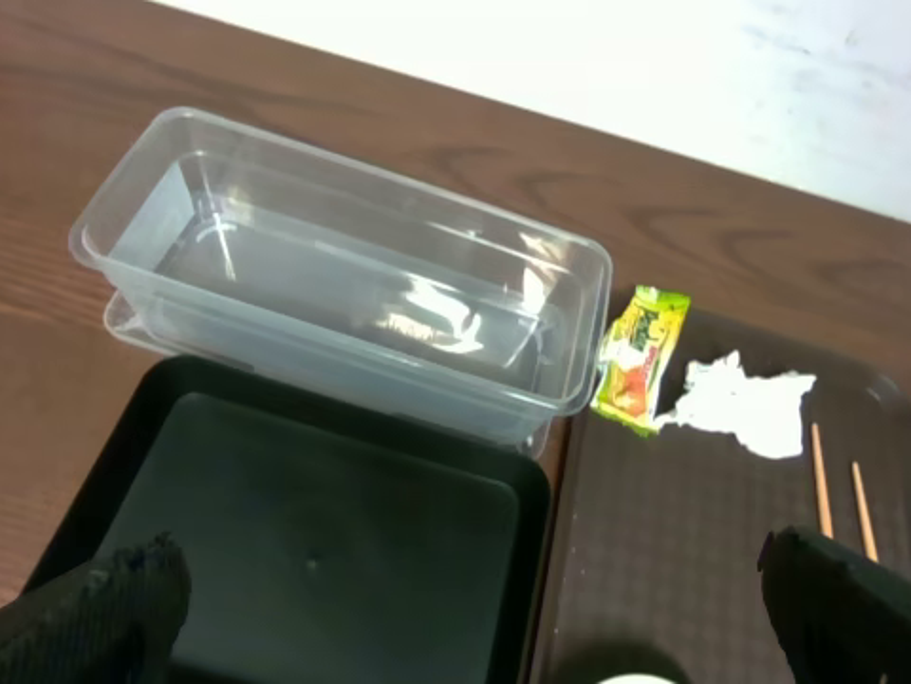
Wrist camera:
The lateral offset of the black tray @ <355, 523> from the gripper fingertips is 2.9 inches left.
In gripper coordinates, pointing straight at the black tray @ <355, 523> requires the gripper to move down.
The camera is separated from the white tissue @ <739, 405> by 18.9 inches.
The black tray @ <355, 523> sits 15.8 inches from the camera.
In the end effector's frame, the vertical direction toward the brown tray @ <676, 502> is down.
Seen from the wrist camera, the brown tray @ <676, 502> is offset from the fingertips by 6.0 inches right.
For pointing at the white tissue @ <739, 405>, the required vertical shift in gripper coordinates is down.
